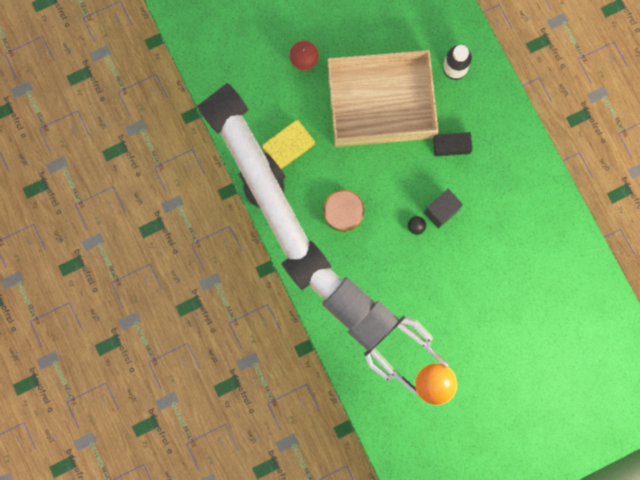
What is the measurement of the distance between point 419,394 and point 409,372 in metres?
0.21

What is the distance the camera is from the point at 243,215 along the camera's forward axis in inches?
123.73

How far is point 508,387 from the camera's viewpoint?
2.42 meters

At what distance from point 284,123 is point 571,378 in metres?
0.81

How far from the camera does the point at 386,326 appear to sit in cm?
219.3

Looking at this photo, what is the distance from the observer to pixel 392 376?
7.360 feet

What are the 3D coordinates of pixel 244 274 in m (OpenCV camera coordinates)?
(-0.200, 0.092, 3.116)

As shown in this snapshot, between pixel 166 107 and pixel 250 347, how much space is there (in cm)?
69.2

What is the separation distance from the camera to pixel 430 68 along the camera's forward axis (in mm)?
2474

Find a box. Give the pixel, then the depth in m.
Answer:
(452, 144), 2.468 m

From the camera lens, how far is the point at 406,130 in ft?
8.23

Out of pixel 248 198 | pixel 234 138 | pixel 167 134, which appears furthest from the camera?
pixel 167 134

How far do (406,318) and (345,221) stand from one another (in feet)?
1.07

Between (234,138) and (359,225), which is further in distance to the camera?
(359,225)

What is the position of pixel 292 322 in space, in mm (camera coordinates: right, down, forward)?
(-73, 218, 3096)

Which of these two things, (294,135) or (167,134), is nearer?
(294,135)

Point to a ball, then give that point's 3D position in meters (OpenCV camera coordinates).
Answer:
[416, 225], at (0.200, -0.030, 2.437)

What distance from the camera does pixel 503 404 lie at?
241.7cm

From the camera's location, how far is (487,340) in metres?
2.44
